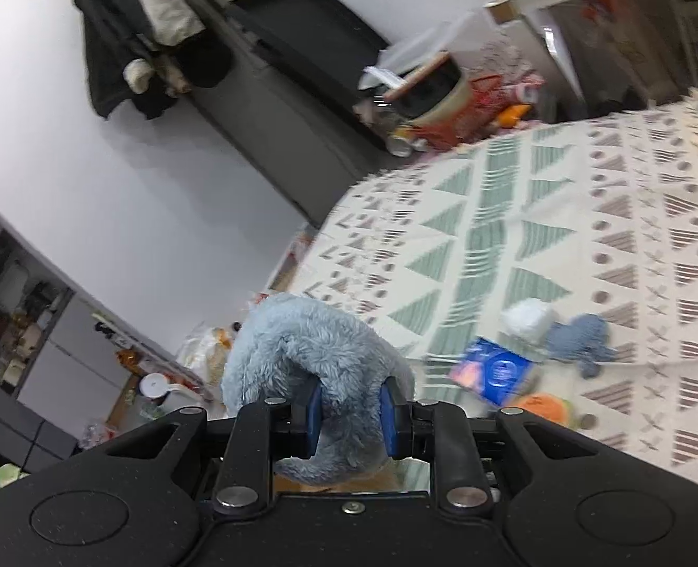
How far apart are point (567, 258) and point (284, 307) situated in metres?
0.347

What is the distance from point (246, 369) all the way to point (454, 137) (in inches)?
25.35

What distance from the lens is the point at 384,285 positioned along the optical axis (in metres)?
0.581

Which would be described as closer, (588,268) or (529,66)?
(588,268)

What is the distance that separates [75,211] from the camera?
1179mm

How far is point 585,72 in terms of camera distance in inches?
29.74

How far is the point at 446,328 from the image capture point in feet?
1.417

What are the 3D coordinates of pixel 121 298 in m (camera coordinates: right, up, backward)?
(-0.861, -0.055, -1.304)

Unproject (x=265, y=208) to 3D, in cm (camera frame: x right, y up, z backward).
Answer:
(-38.6, 34.8, -177.5)

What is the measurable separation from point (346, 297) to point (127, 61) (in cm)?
111.6

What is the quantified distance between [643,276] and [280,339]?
14.05 inches

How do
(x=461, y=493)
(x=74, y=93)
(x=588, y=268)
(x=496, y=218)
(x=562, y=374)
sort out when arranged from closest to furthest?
(x=461, y=493)
(x=562, y=374)
(x=588, y=268)
(x=496, y=218)
(x=74, y=93)

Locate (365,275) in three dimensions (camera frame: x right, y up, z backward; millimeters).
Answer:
(26, 12, -627)

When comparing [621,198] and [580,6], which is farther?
[580,6]

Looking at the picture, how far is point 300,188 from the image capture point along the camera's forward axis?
1.777 m

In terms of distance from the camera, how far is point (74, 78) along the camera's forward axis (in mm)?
1108

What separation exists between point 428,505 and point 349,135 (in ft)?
2.984

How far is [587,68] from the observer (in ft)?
2.450

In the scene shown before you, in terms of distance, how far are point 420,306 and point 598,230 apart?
9.64 inches

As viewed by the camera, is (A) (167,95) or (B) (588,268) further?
(A) (167,95)

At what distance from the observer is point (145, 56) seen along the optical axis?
1024 mm

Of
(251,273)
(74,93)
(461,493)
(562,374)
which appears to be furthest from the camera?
(251,273)

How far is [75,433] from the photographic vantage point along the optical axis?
199.8cm
